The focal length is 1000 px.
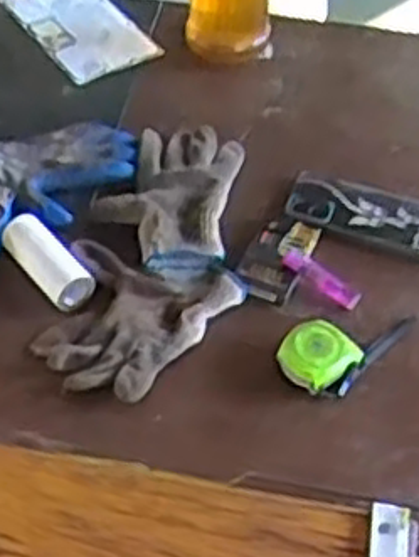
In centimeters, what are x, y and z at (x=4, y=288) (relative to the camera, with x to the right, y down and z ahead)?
(-19.1, 0.9, 92.2)

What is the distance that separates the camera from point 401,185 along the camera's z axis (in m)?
1.057

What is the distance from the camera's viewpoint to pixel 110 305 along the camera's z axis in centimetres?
90.0

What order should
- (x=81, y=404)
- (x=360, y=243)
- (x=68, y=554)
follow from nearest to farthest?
(x=68, y=554), (x=81, y=404), (x=360, y=243)

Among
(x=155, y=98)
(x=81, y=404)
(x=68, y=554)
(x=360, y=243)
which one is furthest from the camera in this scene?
(x=155, y=98)

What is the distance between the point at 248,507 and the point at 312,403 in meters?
0.117

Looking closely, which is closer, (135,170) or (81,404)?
(81,404)

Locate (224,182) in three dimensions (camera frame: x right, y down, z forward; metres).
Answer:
(0.015, -0.098, 1.032)

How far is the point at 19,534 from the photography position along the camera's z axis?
0.770 metres

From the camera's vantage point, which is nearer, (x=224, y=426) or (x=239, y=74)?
(x=224, y=426)

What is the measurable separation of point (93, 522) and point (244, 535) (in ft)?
0.391

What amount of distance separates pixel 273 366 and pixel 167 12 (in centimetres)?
52.3

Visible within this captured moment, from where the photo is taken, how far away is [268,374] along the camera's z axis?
89.3 cm

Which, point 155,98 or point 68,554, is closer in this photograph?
point 68,554

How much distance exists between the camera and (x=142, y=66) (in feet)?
3.896

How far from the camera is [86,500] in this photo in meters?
0.787

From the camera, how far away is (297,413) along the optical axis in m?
0.861

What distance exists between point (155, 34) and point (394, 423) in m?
0.590

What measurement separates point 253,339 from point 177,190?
175 mm

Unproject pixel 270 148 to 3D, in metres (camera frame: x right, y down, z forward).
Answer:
(0.063, -0.136, 1.069)

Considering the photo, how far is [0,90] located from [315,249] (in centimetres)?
52.4

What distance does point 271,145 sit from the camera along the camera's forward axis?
106.8cm

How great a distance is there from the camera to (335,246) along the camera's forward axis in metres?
0.976
